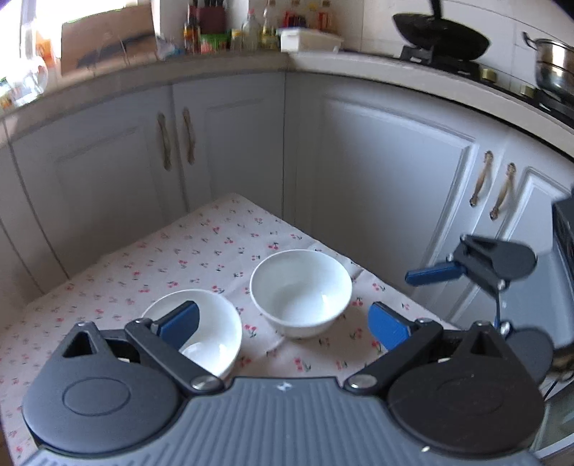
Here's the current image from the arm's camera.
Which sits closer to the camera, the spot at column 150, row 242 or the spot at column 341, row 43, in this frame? spot at column 150, row 242
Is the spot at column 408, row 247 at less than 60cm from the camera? no
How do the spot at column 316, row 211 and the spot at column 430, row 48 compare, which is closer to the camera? spot at column 430, row 48
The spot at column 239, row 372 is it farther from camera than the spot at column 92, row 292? no
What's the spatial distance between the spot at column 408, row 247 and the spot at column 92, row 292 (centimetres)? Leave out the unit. 75.7
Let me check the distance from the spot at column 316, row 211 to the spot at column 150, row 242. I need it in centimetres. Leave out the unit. 61.3
